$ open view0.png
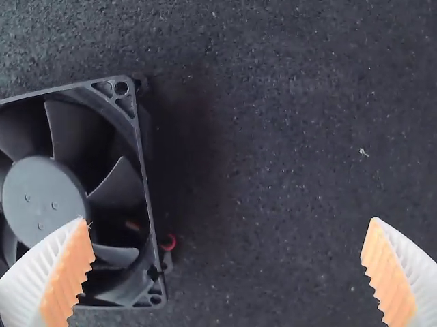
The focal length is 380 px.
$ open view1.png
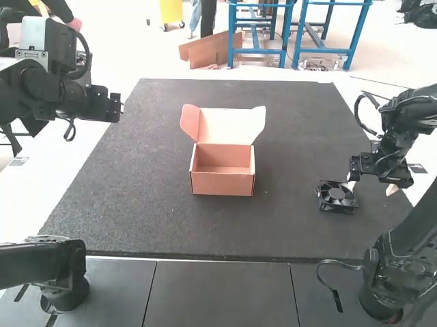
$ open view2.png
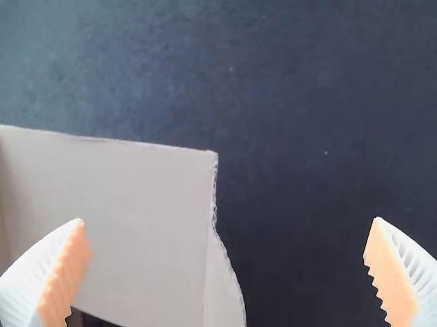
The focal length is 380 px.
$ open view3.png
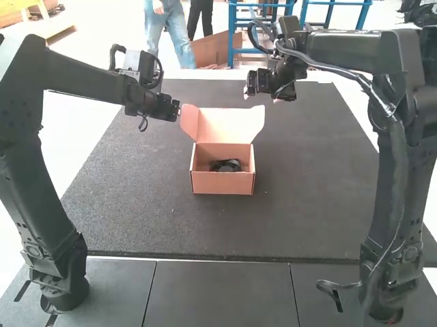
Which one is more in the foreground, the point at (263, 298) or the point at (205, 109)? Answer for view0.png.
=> The point at (205, 109).
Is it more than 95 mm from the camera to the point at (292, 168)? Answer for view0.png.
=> Yes.
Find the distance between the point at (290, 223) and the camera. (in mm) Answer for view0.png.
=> 172 mm.
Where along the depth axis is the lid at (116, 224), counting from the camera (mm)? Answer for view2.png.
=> 200 mm.
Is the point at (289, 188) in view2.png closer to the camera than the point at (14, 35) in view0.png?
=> No.
